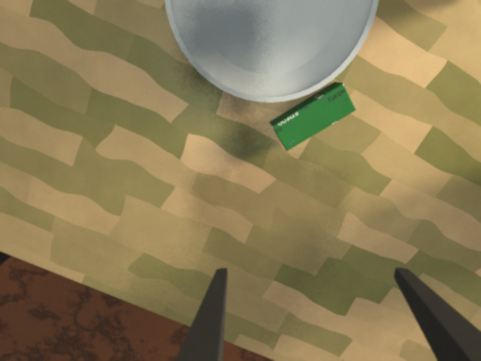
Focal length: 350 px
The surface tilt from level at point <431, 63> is 0°.
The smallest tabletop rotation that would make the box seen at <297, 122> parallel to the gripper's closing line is 31°.
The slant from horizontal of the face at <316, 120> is 0°.
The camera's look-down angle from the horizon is 71°.
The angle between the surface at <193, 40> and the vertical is 55°.
